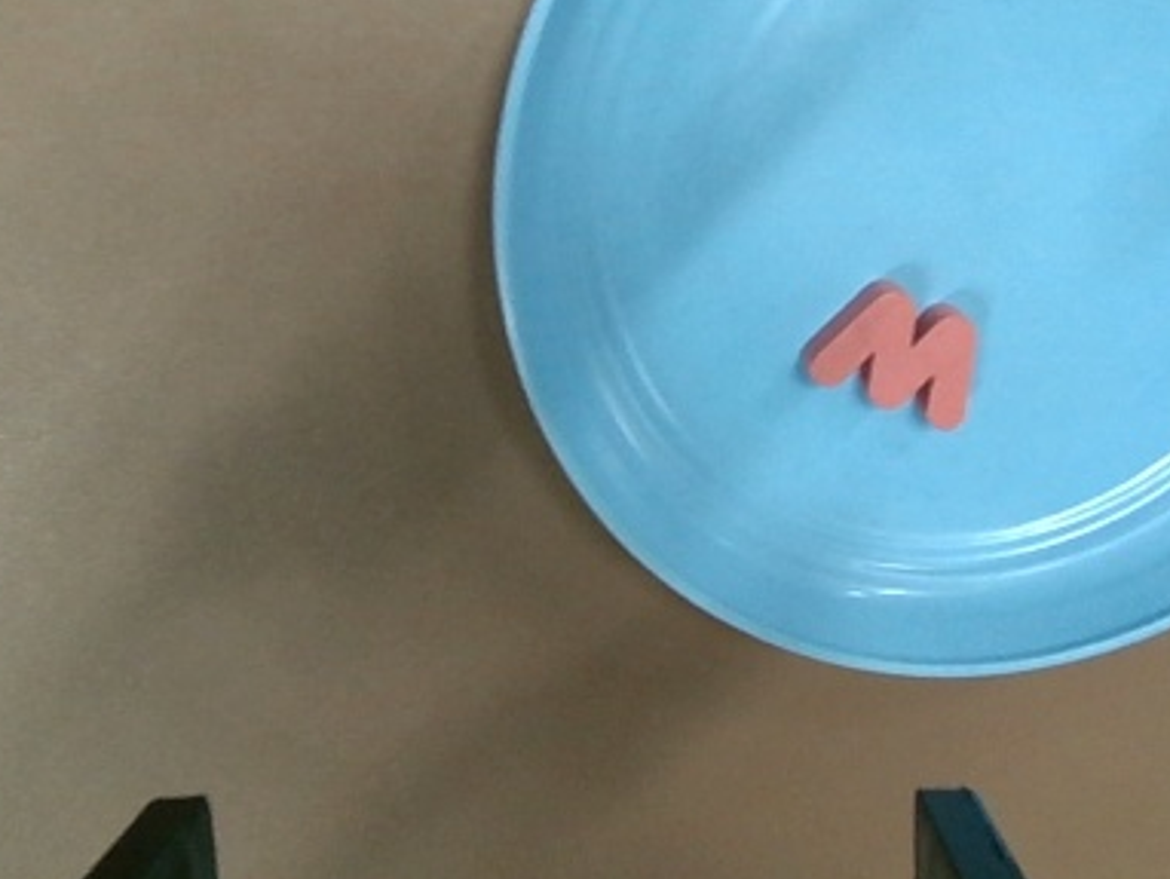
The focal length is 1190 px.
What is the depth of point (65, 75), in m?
0.216
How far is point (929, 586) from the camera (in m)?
0.260
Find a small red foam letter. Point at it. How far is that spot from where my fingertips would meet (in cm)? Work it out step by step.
Where the fingertips would meet: at (568, 810), depth ≈ 16.4 cm
Small red foam letter: at (908, 350), depth ≈ 23.9 cm
Forward = object depth − fingertip depth = 23.9 − 16.4 = 7.5 cm
Right of the fingertips ≈ 6.4 cm
Down from the fingertips ≈ -6.5 cm
Total distance = √(forward² + right² + down²) = √(7.5² + 6.4² + (-6.5)²) = 11.8 cm
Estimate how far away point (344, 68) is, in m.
0.220
